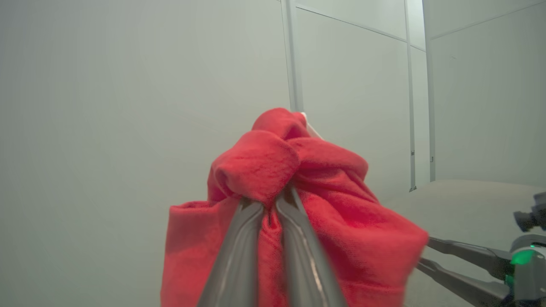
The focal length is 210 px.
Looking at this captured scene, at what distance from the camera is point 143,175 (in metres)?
0.561

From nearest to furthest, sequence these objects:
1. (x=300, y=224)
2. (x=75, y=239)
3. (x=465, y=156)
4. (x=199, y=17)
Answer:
(x=300, y=224) < (x=75, y=239) < (x=199, y=17) < (x=465, y=156)

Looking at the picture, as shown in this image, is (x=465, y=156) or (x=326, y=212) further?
(x=465, y=156)

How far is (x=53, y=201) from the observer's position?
45.4cm

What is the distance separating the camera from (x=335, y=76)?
0.983m

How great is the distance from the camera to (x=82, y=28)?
1.515 feet

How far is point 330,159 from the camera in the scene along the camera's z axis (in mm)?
87

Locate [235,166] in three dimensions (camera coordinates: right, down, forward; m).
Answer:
(-0.013, 0.006, 0.074)

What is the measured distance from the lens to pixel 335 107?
1000mm

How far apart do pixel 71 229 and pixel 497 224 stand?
1.106 meters

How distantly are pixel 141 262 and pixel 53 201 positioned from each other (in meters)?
0.266

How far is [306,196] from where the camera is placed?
8.6cm

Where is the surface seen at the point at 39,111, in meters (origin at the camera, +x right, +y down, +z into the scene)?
(-0.507, -0.082, 0.430)

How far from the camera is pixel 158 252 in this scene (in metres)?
0.592

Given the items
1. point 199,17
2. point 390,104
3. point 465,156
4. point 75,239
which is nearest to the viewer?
point 75,239

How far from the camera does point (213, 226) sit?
0.089m

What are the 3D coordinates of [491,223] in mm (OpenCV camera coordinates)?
(622, 210, 548)

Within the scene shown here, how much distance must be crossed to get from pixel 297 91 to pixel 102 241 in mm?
798

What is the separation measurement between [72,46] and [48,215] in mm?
391

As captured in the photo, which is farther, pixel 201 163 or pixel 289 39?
pixel 289 39

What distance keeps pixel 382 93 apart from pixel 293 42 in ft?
2.349

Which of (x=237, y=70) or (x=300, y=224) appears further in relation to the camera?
(x=237, y=70)

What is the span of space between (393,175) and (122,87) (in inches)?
57.78
